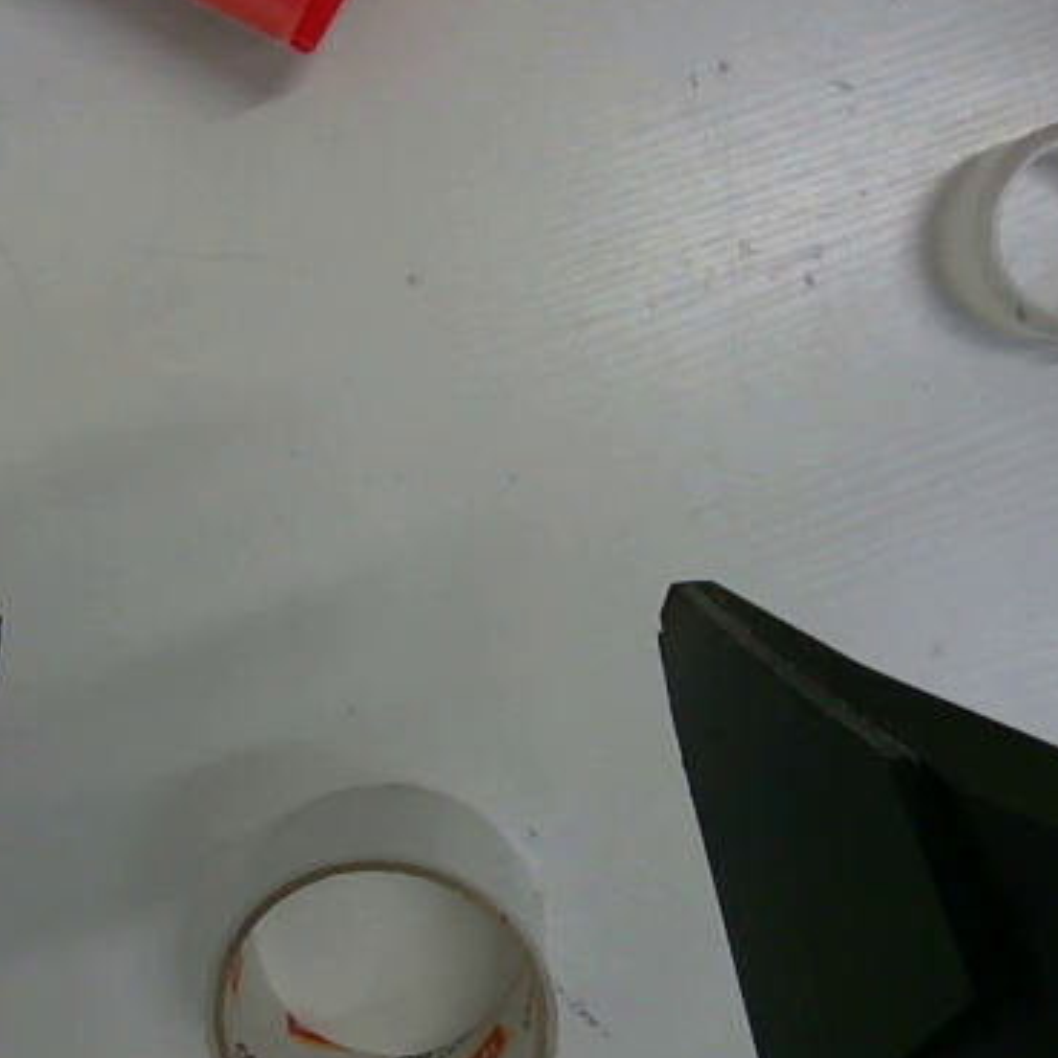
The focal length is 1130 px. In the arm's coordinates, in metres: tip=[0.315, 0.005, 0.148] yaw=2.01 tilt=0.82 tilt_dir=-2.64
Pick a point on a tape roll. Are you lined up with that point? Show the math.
Tape roll: pixel (383, 1001)
Spot straight below the gripper: (387, 508)
Error right in the picture ≈ -0.003 m
Error up in the picture ≈ -0.140 m
Picture right, in the arm's axes = (cos(yaw), sin(yaw)) = (cos(2.01), sin(2.01)) = (-0.425, 0.905)
Picture up, in the arm's axes = (-sin(yaw), cos(yaw)) = (-0.905, -0.425)
Move = error right * picture right + error up * picture up = -0.003 * (-0.425, 0.905) + (-0.140) * (-0.905, -0.425) = (0.128, 0.057) m
Target = tip + move = (0.315, 0.005) + (0.128, 0.057) = (0.443, 0.062) m
Length of the move = sqrt(0.128^2 + 0.057^2) = 0.140 m
Lined up (within 0.02 m)? 0.140 >= 0.02, so no
